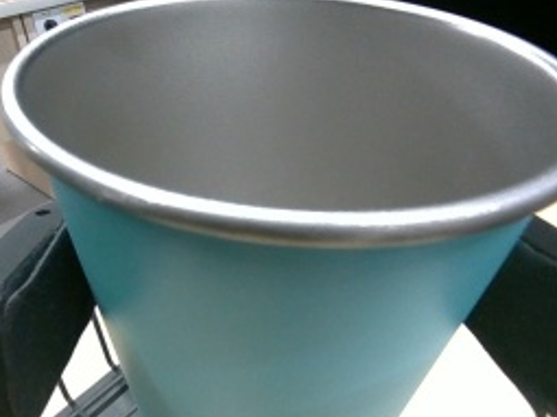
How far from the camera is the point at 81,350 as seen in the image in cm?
32.1

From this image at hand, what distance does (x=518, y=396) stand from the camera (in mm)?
292

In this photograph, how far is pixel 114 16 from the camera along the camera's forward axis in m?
0.086

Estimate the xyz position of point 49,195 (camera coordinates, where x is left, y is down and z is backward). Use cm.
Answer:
(88.5, -5.0, -174.9)

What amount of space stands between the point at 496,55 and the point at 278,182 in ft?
0.198

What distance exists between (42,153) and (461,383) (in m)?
0.304

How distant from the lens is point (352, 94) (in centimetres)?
10.9

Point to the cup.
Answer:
(285, 308)

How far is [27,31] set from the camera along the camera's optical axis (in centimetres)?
131.2

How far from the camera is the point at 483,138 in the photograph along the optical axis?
8.8 centimetres

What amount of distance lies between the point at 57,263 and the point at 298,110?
67 mm

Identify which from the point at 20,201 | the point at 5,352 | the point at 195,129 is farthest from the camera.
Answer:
the point at 20,201

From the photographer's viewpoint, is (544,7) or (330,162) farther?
(544,7)

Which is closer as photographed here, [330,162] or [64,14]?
[330,162]

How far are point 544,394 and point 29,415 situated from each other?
0.081 m

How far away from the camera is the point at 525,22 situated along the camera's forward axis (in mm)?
847

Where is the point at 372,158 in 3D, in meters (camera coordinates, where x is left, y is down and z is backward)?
(-0.021, -0.012, -0.111)

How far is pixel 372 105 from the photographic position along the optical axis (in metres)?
0.107
